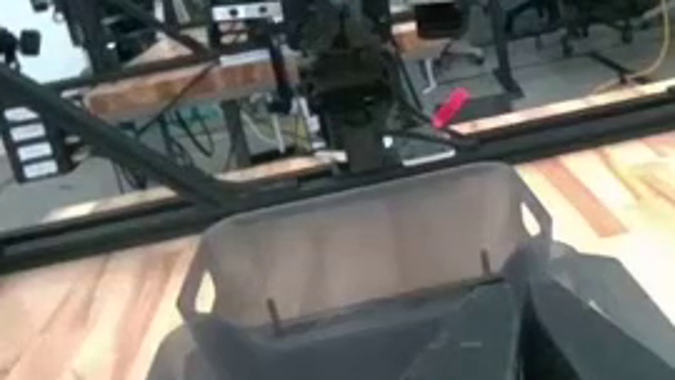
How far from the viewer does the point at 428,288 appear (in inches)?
21.80

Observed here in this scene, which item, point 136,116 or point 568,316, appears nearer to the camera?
point 568,316

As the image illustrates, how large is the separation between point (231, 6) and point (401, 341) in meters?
0.30

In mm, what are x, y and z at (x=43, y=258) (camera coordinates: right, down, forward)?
(-264, 62, 788)

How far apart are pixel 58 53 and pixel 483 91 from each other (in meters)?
2.88

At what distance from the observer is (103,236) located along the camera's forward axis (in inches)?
30.91

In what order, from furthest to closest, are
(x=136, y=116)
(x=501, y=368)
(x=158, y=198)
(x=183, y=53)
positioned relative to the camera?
(x=183, y=53) > (x=136, y=116) > (x=158, y=198) > (x=501, y=368)

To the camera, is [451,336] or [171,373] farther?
[171,373]

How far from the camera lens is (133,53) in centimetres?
232.4

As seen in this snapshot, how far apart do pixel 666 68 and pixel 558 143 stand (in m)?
3.99

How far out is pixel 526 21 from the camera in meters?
5.23

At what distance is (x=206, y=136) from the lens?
101.42 inches

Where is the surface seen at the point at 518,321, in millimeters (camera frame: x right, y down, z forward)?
(20, 15, 90)

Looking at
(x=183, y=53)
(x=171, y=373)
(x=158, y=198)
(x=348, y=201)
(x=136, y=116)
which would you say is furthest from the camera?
(x=183, y=53)

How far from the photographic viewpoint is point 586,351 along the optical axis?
0.08m

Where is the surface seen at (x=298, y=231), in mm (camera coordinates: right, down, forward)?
(-23, 26, 535)

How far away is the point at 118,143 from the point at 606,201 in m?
0.42

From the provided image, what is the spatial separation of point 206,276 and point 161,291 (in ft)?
0.58

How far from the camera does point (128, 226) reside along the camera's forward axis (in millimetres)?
788

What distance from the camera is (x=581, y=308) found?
0.299 feet

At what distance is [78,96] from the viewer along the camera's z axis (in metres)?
1.86

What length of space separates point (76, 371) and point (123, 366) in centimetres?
3.3
